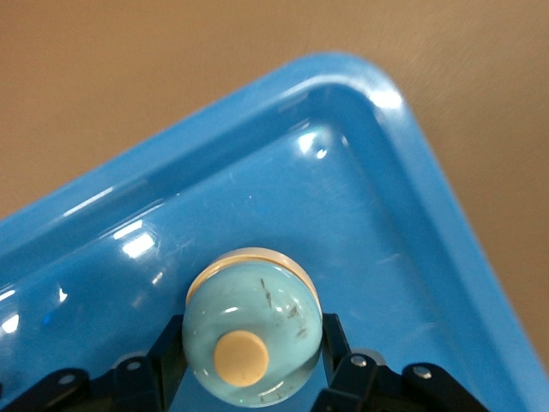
Q1. Report the point-to-point distance between pixel (481,294) and pixel (112,221). (in inches) Answer in JSON.
A1. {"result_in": 7.1}

Q2. Distance to pixel (280,202) exceeds distance to pixel (265,122) by how much? (in inches) Answer in JSON.
A2. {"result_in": 1.0}

Q3. Of pixel (481,294) and pixel (531,328), which lies nearer to the camera? Answer in JSON.
A3. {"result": "pixel (481,294)"}

Q4. At what distance from the camera does pixel (510,172) appear? (in inches) Answer in JSON.
A4. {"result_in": 7.1}

Q5. What's the z-distance of pixel (112,221) from the camera? (in inches) Answer in JSON.
A5. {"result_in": 6.5}

Q6. Guess how far pixel (159,250) is from the lens. (in inches) Answer in JSON.
A6. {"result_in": 7.0}

Q7. Please determine how far apart pixel (510,172) and pixel (265,122) are. (in inches) Answer in JSON.
A7. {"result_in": 5.5}

Q8. Taking depth into account, what's the distance between pixel (531,328) and pixel (280,202)? (in inches) Answer in JSON.
A8. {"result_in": 6.2}

